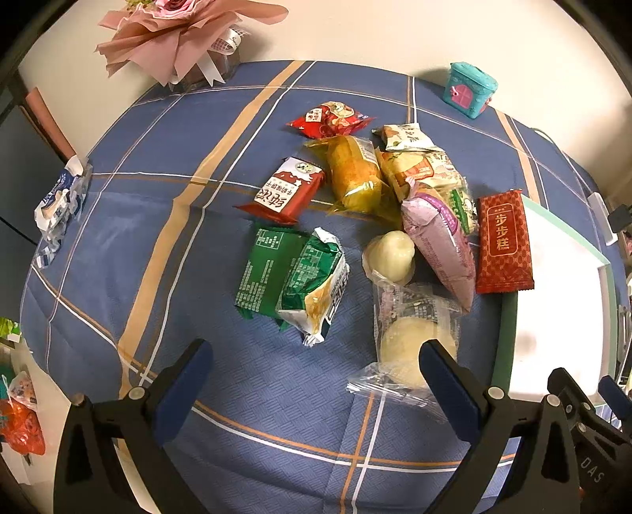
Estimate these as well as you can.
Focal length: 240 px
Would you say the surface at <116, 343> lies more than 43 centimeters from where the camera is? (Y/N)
N

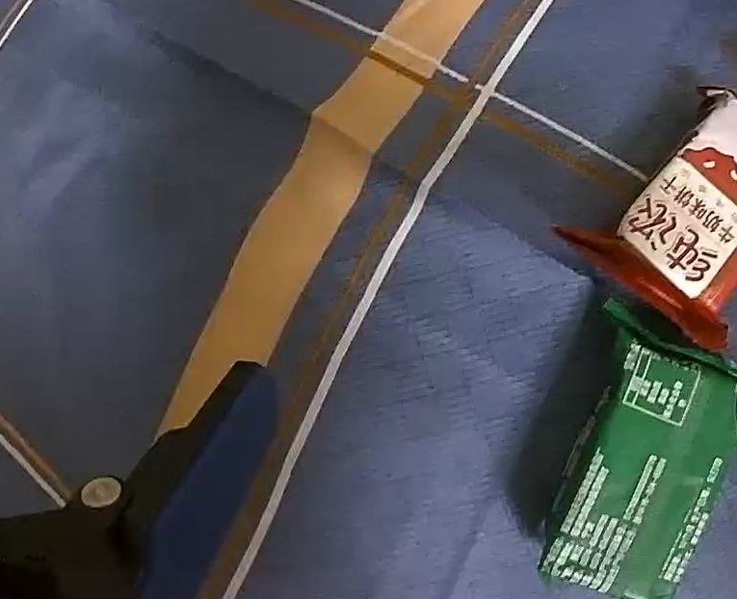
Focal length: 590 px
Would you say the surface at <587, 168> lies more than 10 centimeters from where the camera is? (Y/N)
Y

